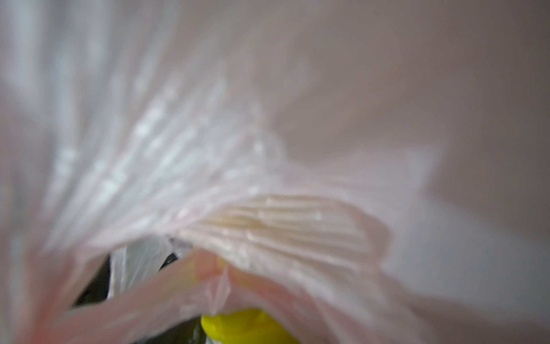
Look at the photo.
depth reading for the surface at x=330, y=313: 75 millimetres.
measured depth of the surface at x=341, y=299: 208 millimetres.
point-to-point distance the surface at x=341, y=299–the surface at x=330, y=313: 164 millimetres.
